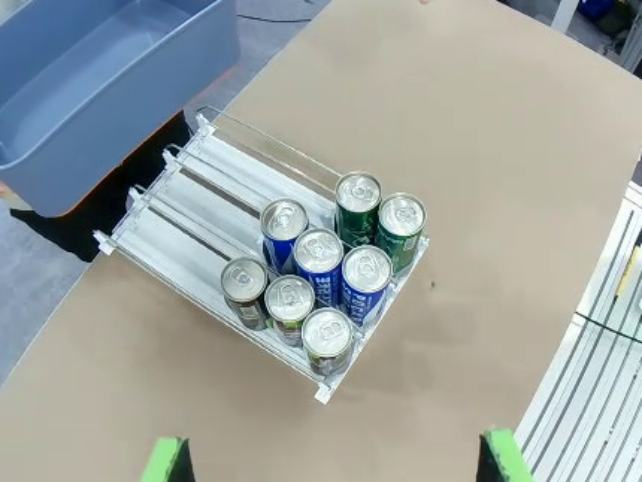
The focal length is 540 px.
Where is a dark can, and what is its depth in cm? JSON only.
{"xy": [320, 249], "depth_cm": 55.3}
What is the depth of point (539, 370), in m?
0.652
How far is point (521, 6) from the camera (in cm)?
210.6
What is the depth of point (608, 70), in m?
0.838
